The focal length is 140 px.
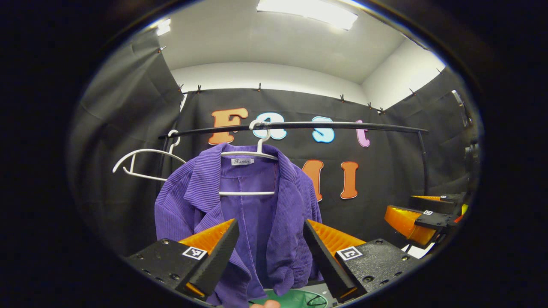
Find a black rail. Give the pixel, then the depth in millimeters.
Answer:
(299, 125), 301 millimeters

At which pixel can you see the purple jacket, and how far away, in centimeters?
[257,205], 29.7 centimeters

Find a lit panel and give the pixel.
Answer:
(306, 10)

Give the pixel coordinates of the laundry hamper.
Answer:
(295, 298)

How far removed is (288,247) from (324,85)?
230.9 cm

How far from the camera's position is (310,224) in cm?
12.2

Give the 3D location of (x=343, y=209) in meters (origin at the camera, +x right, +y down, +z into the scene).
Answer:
(0.481, 0.408, 0.771)

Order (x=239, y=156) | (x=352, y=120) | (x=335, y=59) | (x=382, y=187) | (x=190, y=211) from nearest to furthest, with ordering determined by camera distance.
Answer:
(x=190, y=211) < (x=239, y=156) < (x=382, y=187) < (x=352, y=120) < (x=335, y=59)

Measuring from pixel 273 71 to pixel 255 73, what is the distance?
0.274 meters

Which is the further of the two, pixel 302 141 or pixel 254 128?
pixel 302 141

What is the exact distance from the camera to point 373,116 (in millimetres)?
1034

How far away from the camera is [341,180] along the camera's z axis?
0.830 metres

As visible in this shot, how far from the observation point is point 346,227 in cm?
72.4

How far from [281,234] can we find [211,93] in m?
1.172

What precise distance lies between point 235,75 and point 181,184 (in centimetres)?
202.6

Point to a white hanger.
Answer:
[257,154]

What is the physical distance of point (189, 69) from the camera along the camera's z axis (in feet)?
4.819

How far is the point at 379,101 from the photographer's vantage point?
1.588 m

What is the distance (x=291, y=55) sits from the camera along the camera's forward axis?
1.573 m

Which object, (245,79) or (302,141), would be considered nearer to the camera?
(302,141)

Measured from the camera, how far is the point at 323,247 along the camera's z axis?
0.077m

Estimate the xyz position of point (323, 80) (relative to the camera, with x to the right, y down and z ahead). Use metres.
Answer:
(0.845, -1.426, 1.826)
